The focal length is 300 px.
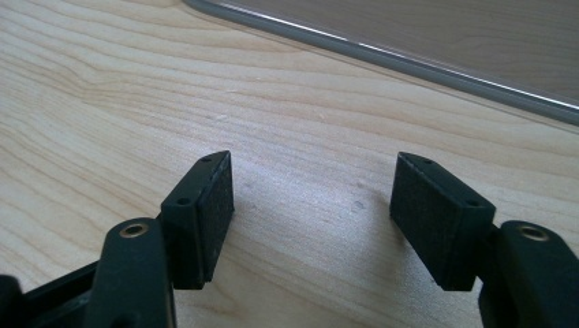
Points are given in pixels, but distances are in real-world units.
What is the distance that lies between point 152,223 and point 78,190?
66 mm

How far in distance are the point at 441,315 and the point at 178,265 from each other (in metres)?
0.079

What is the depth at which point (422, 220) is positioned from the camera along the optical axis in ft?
0.249

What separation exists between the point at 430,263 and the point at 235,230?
0.061 meters

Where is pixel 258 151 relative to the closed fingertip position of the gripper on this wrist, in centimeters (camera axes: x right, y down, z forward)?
(-2.1, -1.2, 0.6)

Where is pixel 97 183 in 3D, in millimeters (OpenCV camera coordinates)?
(-72, 8, 111)

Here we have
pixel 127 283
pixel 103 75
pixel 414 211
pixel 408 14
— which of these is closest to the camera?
pixel 127 283

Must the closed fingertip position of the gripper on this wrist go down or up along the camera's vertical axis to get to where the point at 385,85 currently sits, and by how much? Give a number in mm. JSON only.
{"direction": "up", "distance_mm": 42}

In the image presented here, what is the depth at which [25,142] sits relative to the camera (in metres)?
0.120

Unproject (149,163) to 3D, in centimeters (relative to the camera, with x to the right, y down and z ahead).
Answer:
(-5.4, 0.0, 11.6)

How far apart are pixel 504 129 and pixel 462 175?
3.3 cm

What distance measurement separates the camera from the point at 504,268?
56 mm

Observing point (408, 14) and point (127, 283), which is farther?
point (408, 14)

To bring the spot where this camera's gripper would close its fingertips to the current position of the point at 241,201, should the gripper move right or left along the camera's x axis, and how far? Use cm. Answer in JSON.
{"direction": "left", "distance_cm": 2.6}

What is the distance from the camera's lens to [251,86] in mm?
135

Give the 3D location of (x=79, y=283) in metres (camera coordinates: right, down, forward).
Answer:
(-0.044, 0.025, 0.062)

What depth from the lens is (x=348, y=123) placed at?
12.5cm

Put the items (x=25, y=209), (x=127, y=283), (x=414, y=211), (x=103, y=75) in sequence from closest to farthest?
(x=127, y=283) < (x=414, y=211) < (x=25, y=209) < (x=103, y=75)

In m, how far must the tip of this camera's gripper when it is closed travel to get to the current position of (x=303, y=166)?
0.007

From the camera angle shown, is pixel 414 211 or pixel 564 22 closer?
pixel 414 211

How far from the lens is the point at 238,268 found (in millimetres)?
97

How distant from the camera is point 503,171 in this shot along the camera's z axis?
114mm

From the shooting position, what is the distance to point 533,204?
10.8 centimetres

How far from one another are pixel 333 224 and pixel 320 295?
24 millimetres

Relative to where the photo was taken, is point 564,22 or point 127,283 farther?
point 564,22

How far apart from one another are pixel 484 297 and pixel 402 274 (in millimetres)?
34

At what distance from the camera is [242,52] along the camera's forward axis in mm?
146
